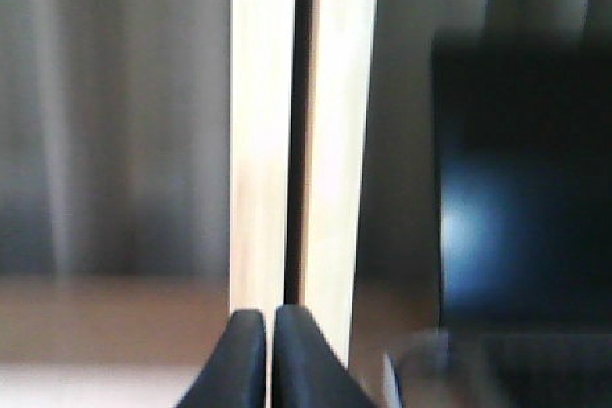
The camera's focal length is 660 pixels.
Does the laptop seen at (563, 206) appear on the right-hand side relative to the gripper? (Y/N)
Y
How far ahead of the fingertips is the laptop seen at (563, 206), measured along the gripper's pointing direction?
35.7 cm forward.
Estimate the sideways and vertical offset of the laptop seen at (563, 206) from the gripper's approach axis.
23.2 cm right; 12.8 cm down.
